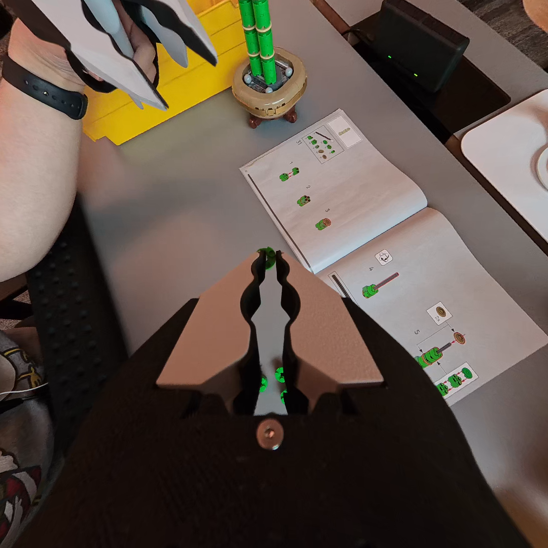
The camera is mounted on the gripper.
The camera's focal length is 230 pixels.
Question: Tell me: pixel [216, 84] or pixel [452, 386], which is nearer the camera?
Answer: pixel [452, 386]

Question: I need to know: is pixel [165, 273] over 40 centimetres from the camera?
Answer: no

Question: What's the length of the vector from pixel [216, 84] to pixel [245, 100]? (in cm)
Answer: 10.1 centimetres

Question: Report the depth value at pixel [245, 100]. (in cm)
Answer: 31.0 centimetres

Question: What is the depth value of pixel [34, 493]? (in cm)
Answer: 24.3 centimetres

